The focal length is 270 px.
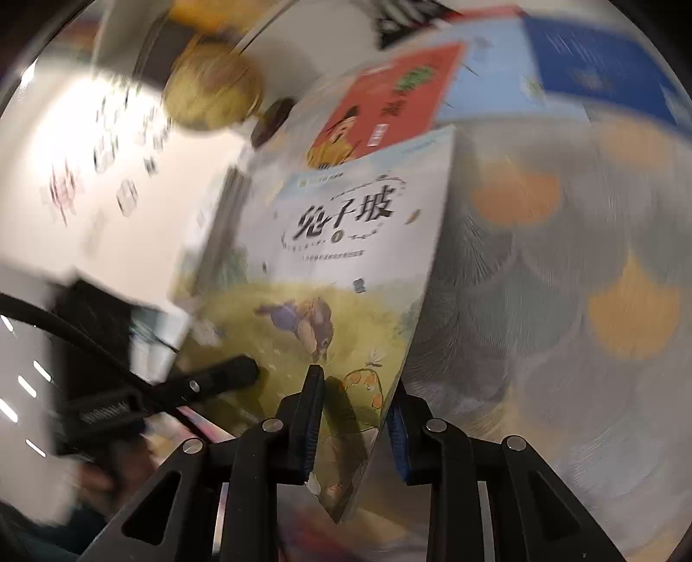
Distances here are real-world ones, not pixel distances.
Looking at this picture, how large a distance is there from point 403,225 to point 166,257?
170.4 centimetres

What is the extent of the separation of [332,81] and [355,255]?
0.386 meters

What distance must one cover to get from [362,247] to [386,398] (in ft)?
0.306

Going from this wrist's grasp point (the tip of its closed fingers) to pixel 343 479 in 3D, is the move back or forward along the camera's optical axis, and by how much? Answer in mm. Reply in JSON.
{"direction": "back", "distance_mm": 34}

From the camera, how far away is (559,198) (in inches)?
3.95

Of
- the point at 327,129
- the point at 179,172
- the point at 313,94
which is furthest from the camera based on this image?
the point at 179,172

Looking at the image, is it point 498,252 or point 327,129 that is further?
point 327,129

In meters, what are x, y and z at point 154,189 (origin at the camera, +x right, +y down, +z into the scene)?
(-1.239, -0.743, 1.249)

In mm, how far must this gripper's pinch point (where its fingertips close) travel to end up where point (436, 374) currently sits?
45

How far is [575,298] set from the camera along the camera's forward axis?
0.297 feet

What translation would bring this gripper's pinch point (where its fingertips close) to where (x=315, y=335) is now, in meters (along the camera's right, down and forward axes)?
(-0.020, -0.019, 0.022)

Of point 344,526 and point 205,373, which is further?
point 344,526

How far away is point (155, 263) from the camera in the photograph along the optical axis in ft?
4.313

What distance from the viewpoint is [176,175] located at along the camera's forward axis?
134.5cm

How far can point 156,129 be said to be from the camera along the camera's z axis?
1.169 metres

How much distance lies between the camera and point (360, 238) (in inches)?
6.46

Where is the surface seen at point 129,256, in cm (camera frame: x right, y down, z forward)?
(-131.0, -29.1, 118.1)

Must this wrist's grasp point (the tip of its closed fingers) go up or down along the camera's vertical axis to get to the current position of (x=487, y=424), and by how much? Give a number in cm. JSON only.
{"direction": "down", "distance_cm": 2.1}

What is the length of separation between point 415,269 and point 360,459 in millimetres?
94

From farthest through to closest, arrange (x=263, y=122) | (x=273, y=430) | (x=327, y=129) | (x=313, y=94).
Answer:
(x=263, y=122) > (x=313, y=94) > (x=327, y=129) > (x=273, y=430)

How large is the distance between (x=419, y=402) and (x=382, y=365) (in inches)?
1.07

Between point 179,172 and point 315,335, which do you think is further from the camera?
point 179,172

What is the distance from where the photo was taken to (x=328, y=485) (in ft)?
0.314

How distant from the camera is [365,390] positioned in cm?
11.4

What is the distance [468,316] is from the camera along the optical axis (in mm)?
127

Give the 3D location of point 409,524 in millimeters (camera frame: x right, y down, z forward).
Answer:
(35, 127, 112)

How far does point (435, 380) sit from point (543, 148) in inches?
6.07
